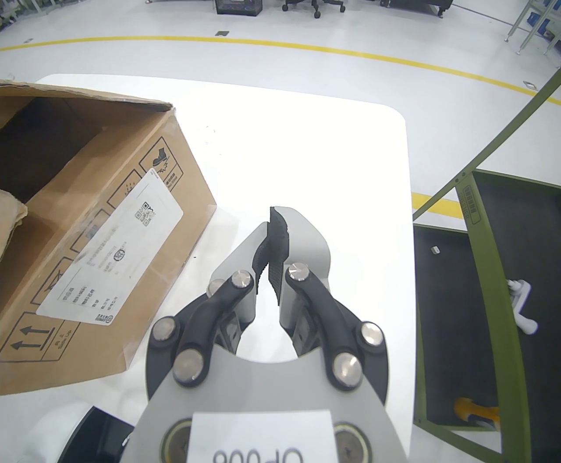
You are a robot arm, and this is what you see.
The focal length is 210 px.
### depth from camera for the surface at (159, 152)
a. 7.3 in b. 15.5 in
a

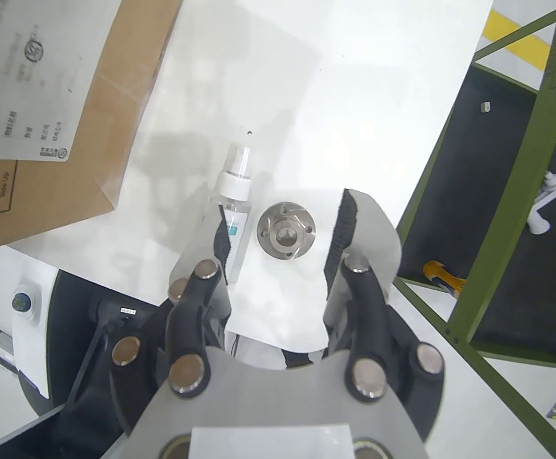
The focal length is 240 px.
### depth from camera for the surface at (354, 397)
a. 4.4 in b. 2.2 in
b

